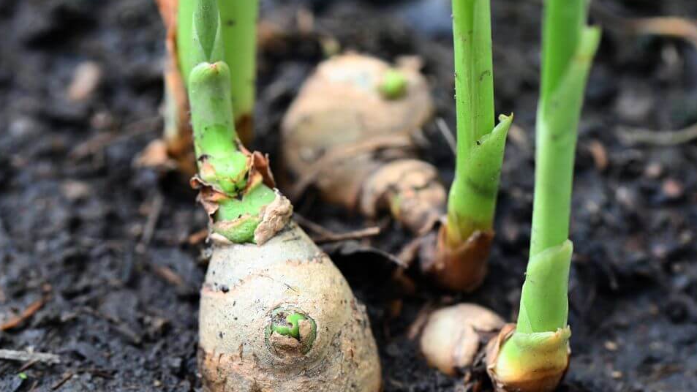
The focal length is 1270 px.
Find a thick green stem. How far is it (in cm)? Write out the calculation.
Pixel: (216, 128)
Edge pixels: (203, 63), (227, 194)
Size in the image = sqrt((227 - 203)**2 + (194 - 63)**2) = 133 px
True size ~ 2.9 cm
Distance = focal length * true size / size in the image = 1270 * 2.9 / 133 = 27.7 cm
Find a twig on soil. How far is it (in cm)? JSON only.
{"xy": [6, 325], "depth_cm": 28.7}
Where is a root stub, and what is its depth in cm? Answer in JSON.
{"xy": [287, 337], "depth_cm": 25.8}
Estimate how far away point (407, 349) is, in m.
0.295
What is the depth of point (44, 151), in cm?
34.3
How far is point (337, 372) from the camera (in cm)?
26.7
